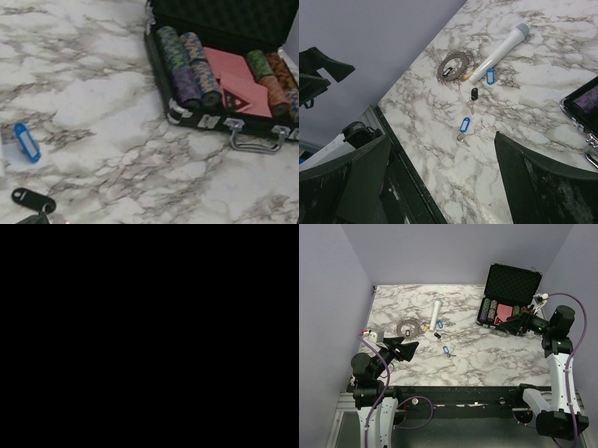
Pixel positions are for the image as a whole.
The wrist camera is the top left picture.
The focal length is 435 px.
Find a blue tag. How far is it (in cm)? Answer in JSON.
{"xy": [25, 142], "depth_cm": 48.9}
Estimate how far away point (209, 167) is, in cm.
63.1
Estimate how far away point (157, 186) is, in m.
0.565
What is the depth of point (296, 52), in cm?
101.5
